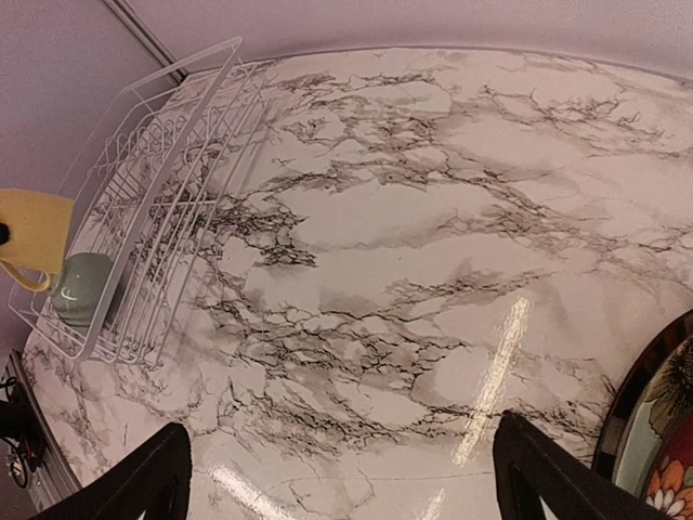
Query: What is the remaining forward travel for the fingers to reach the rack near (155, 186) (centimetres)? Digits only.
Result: 25.3
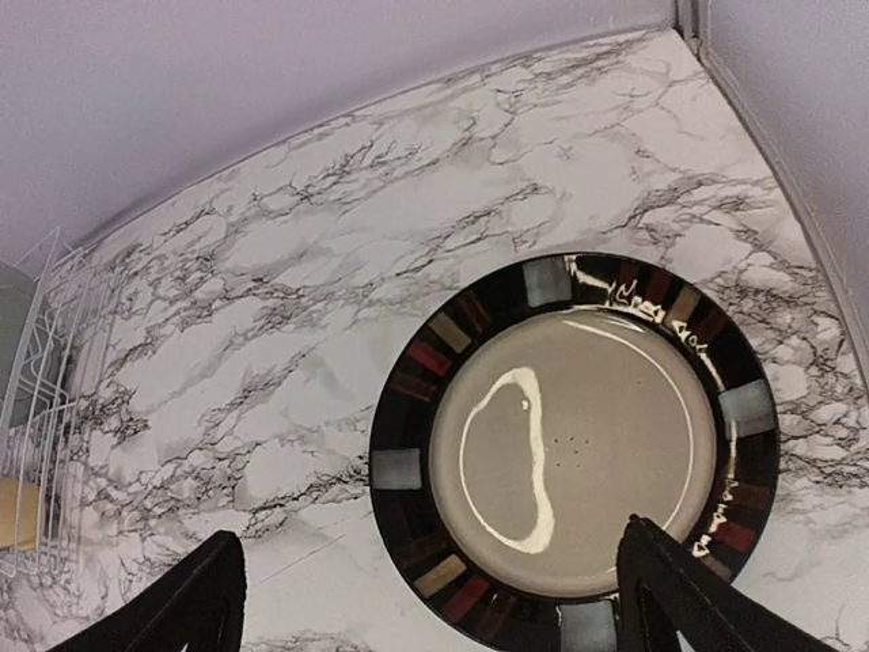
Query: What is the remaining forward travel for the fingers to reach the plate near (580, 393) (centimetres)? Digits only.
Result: 14.3
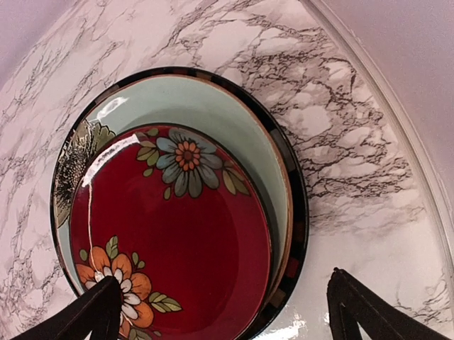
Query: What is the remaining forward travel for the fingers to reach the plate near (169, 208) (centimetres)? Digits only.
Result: 6.7
